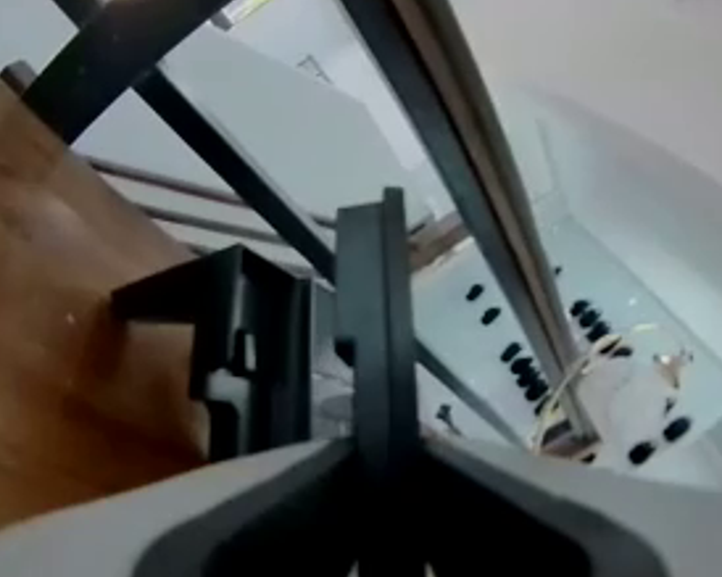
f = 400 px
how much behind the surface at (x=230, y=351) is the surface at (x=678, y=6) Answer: Depth difference is 190.3 cm.
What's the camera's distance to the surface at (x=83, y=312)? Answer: 19.1 cm, roughly.
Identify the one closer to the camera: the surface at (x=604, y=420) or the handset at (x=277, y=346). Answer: Pretty sure it's the handset at (x=277, y=346).
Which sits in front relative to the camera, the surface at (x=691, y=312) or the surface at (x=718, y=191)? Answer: That would be the surface at (x=718, y=191).
